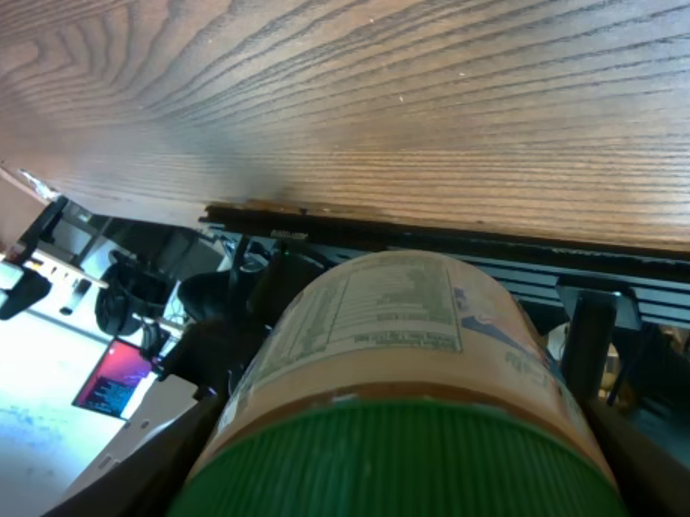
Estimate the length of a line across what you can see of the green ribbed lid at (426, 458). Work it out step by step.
Physical span ≈ 5.1 cm
Opposite edges: (215, 458), (581, 458)
Apparent span = 581 − 215 = 366 px
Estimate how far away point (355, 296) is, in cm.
9.4
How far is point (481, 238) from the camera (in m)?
0.330
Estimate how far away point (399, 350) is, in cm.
7.5
